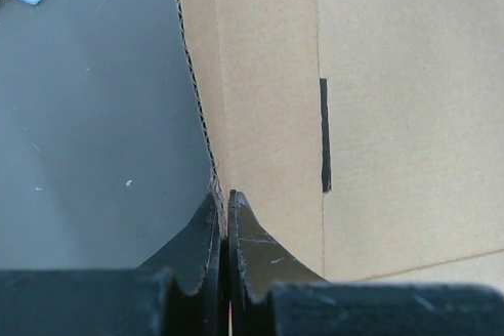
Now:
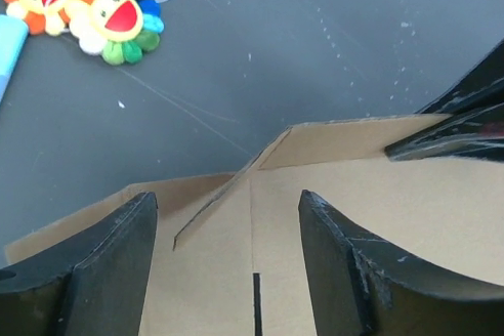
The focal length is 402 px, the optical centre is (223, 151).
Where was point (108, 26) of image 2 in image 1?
out of view
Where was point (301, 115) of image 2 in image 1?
hidden
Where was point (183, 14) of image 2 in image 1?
out of view
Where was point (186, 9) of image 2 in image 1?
out of view
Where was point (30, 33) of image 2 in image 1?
out of view
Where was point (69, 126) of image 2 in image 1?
out of view
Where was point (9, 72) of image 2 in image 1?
out of view
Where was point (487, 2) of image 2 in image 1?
out of view
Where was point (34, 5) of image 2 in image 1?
out of view
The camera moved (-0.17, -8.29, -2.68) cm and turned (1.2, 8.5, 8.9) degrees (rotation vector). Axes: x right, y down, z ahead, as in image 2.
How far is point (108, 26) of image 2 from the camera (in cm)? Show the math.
Match in image 1: out of view, so can't triangulate
Depth: about 29.6 cm
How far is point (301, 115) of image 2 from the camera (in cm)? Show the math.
Match in image 1: hidden, so can't triangulate
Depth: about 32.7 cm
